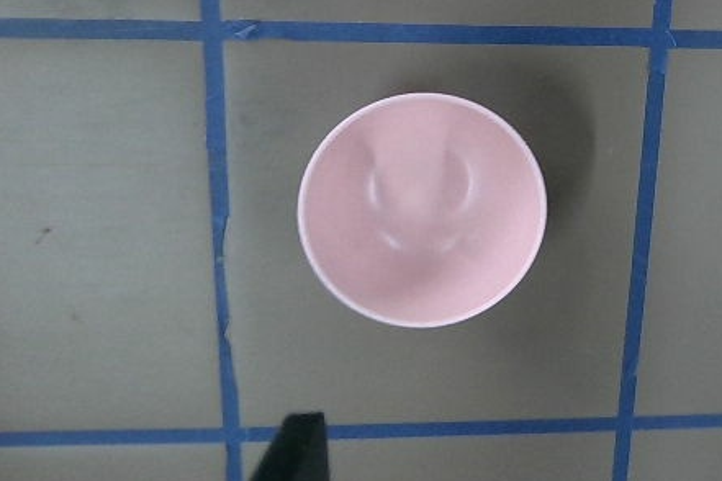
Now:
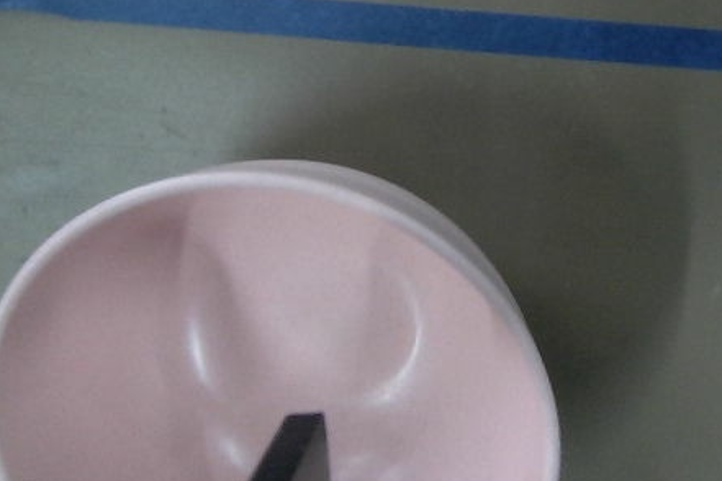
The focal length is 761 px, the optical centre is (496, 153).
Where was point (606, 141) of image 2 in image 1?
[553, 82]
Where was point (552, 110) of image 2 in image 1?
[528, 69]
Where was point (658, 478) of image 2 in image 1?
[591, 252]
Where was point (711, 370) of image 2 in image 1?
[611, 192]
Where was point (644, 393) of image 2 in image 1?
[580, 207]
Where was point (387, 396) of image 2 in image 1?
[455, 218]
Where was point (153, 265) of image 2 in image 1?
[346, 155]
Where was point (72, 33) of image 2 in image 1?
[297, 47]
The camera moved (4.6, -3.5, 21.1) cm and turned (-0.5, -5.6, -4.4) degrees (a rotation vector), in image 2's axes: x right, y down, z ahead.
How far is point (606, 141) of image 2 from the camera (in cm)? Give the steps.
Same point in image 1: (553, 82)
Lens distortion: small
With the camera's turn undone = (553, 82) rotated by (0.5, 5.6, 4.4) degrees = (634, 82)
Parallax in y = 82 - 141 = -59 px
Pixels from centre = 82 - 153 = -71 px
Depth = (focal length · move down - pixels from centre · move ahead) / parallax = (761 · (-3.5) - (-71) · 21.1) / (-59) = (-2663.5 - (-1498.1)) / (-59) = -1165.4 / (-59) = 19.8 cm
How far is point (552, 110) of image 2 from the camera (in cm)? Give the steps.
Same point in image 1: (528, 69)
Lens distortion: small
With the camera's turn undone = (528, 69) rotated by (0.5, 5.6, 4.4) degrees = (610, 67)
Parallax in x = 610 - 552 = 58 px
Pixels from centre = 610 - 496 = 114 px
Depth = (focal length · move right - pixels from centre · move ahead) / parallax = (761 · 4.6 - 114 · 21.1) / 58 = (3500.6 - 2405.4) / 58 = 1095.2 / 58 = 18.9 cm
